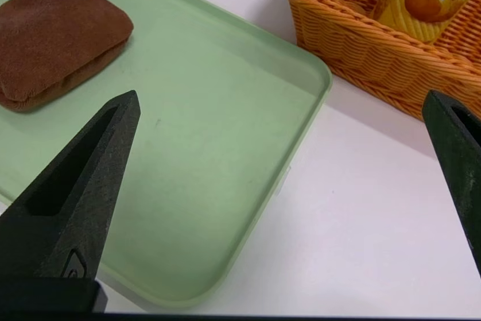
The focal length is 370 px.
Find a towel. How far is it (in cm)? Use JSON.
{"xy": [38, 38], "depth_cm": 26.5}
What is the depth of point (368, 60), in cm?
34.0
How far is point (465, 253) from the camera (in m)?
0.283
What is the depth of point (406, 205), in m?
0.301
